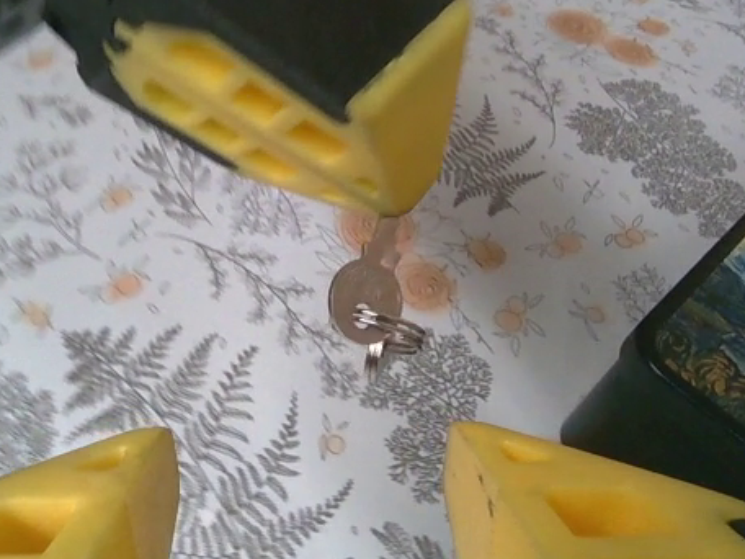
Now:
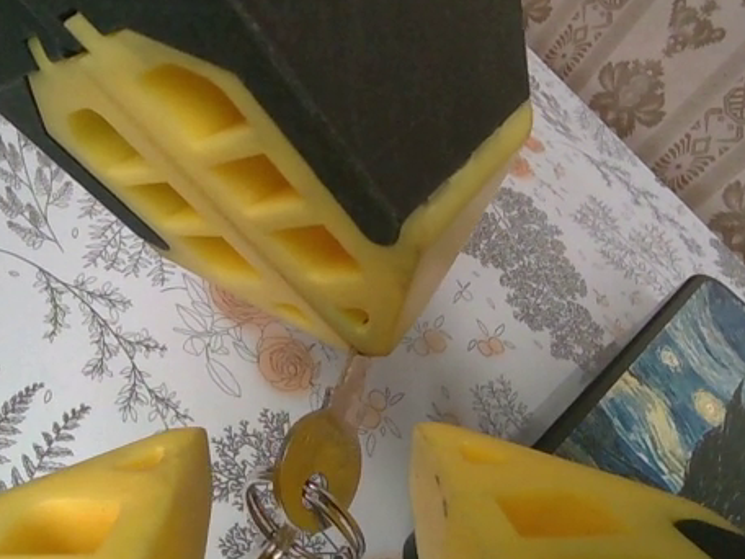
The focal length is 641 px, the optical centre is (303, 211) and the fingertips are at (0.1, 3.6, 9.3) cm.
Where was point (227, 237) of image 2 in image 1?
[263, 146]
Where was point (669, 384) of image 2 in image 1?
out of view
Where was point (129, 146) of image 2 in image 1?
[182, 99]
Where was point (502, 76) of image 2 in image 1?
out of view
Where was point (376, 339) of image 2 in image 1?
[386, 199]
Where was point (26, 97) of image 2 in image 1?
[113, 82]
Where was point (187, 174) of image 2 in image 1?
[219, 108]
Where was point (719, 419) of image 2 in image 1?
out of view
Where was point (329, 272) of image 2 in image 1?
[331, 154]
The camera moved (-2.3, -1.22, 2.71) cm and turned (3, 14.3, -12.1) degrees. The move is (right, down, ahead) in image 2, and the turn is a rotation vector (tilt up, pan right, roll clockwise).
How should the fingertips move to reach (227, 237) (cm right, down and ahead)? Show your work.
Match in image 1: (263, 146)
Lens distortion: small
With the camera's turn undone = (263, 146) rotated by (-3, -14.3, 12.1) degrees = (110, 153)
Disparity in x = 110 - 227 = -117 px
Pixels from centre = 110 - 303 = -193 px
Depth = (focal length * move right - pixels from centre * move ahead) / disparity = (641 * (-2.3) - (-193) * 2.71) / (-117) = (-1474.3 - (-523.03)) / (-117) = -951.27 / (-117) = 8.1 cm
Right of the camera = (x - centre x) * depth / focal length = (227 - 303) * 8.1 / 641 = -1.0 cm
Down from the camera = (y - centre y) * depth / focal length = (237 - 211) * 8.1 / 641 = 0.3 cm
From the fingertips = (right, down, depth) - fingertips = (-1.0, 0.3, 8.1) - (0.1, 3.6, 9.3) = (-1.1, -3.3, -1.2) cm
Would closing now pinch that exact spot? no
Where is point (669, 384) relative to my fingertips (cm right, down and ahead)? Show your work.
Match in image 1: out of view, so can't triangulate
Depth ~ 23.7 cm
Right of the camera ~ 13.7 cm
Down from the camera ~ 6.5 cm
From the fingertips = (right, down, depth) - fingertips = (13.7, 6.5, 23.7) - (0.1, 3.6, 9.3) = (13.6, 2.9, 14.4) cm
Would closing now pinch that exact spot? no
